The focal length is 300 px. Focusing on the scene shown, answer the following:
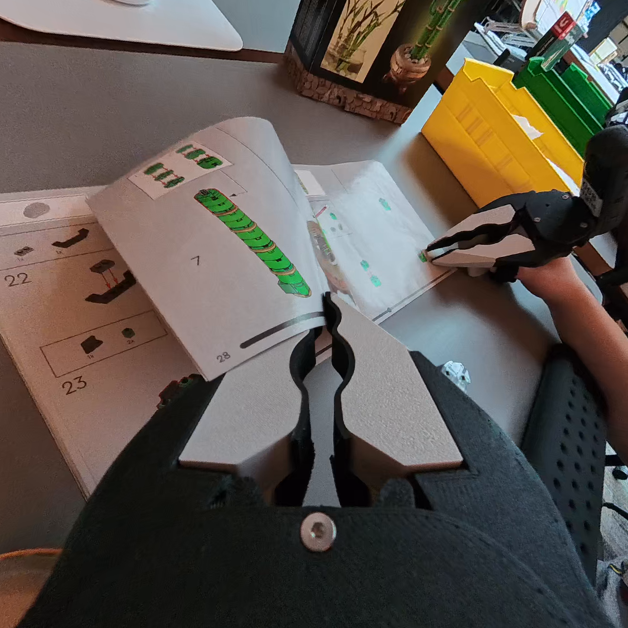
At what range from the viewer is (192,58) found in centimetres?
30.8

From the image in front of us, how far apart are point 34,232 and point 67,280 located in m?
0.034

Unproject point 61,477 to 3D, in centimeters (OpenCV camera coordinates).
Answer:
(-11.3, 7.5, 13.8)

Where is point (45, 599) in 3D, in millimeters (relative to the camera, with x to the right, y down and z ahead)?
(-41, 44, 47)

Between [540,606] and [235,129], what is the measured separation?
0.201 m

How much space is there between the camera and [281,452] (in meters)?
0.069

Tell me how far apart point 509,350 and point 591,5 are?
24.472ft

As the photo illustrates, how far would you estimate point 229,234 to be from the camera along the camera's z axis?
12.5 centimetres

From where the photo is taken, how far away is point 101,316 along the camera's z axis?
0.174 meters

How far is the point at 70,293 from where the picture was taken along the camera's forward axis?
0.565ft

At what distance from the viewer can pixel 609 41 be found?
185.5 centimetres

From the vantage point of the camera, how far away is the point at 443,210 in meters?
0.418

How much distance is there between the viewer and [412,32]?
34.7cm

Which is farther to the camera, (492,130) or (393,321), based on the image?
(492,130)

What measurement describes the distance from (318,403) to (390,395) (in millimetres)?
138

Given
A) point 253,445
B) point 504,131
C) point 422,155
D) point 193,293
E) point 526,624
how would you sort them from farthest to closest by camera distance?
point 422,155 > point 504,131 > point 193,293 > point 253,445 > point 526,624

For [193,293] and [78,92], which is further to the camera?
[78,92]

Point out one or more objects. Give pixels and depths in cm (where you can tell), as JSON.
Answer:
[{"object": "grey table", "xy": [67, 121], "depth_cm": 21.7}, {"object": "yellow bin", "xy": [492, 132], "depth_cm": 41.9}, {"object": "instruction booklet", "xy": [67, 314], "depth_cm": 16.7}, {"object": "black chair", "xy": [565, 449], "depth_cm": 27.7}, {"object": "white mat", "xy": [125, 16], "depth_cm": 28.4}, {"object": "green bin", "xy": [561, 89]}]
